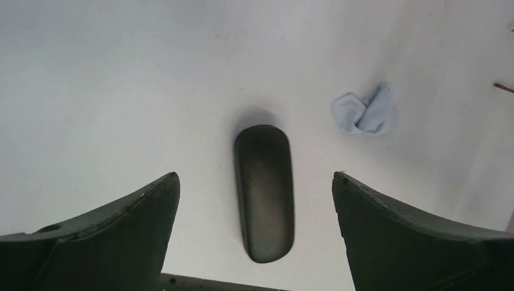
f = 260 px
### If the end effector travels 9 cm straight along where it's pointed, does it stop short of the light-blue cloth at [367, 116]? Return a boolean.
True

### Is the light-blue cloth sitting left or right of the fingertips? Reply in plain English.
Relative to the end effector, the light-blue cloth falls on the right.

